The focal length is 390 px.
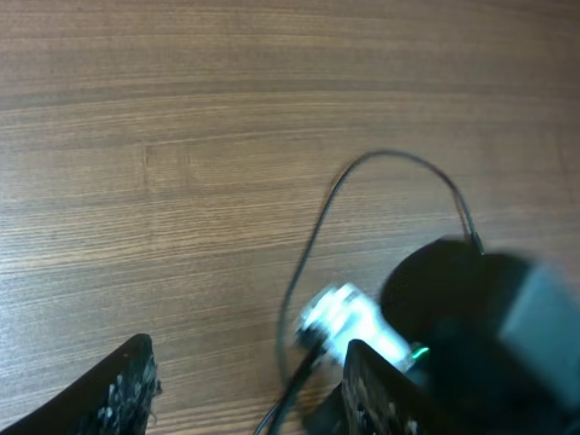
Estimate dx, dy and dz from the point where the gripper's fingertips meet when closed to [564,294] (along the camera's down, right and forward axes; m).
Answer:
(-0.005, 0.114, 0.063)

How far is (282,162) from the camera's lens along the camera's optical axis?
37.6 centimetres

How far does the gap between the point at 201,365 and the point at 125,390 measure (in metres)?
0.26

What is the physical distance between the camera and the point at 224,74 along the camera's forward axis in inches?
14.89

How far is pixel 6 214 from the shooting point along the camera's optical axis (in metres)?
0.29

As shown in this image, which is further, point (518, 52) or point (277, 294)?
point (518, 52)

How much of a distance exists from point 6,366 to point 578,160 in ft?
2.07

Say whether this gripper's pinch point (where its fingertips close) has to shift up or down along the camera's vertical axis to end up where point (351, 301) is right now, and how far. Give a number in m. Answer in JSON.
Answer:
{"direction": "down", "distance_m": 0.022}

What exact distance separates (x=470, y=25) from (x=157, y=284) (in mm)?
479

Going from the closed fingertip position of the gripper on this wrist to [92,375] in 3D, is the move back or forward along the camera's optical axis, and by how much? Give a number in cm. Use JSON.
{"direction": "back", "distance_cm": 2.7}

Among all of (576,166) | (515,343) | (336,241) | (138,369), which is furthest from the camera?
(576,166)

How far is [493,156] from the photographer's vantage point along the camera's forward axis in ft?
1.52

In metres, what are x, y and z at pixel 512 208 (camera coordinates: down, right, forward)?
(-0.010, 0.245, 0.454)

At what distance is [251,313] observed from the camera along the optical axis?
1.096 ft

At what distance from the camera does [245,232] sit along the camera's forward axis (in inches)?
13.73

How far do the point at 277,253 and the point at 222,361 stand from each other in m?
0.10

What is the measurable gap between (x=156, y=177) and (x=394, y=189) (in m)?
0.23

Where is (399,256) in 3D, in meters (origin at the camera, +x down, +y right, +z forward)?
(0.038, 0.105, 0.393)

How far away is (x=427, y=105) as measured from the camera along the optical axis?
1.475 feet

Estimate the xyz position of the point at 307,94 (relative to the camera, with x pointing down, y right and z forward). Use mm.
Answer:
(-125, 17, 403)

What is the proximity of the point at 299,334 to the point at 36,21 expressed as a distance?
36.4cm

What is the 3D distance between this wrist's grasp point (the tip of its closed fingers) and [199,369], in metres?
0.24

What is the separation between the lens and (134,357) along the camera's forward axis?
3.05 inches

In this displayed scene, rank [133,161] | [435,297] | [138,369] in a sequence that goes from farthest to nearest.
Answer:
[133,161] → [435,297] → [138,369]

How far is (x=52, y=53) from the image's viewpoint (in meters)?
0.33

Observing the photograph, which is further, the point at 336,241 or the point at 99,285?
the point at 336,241

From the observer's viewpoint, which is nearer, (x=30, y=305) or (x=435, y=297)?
(x=435, y=297)
